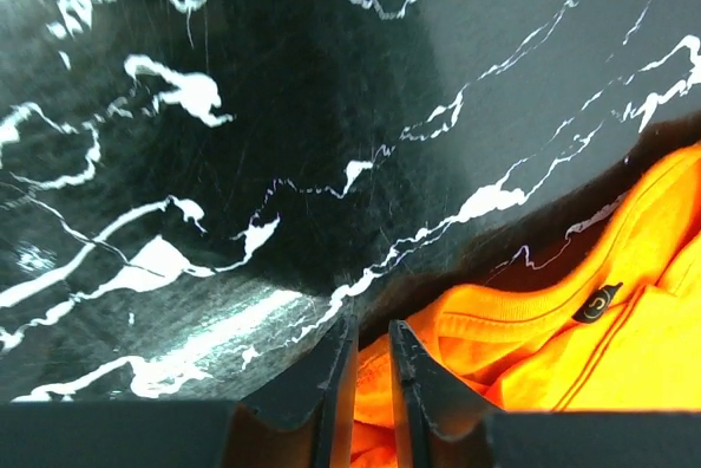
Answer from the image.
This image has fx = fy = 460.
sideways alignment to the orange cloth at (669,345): 7 inches to the right
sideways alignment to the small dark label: 4 inches to the right
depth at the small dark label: 8 inches
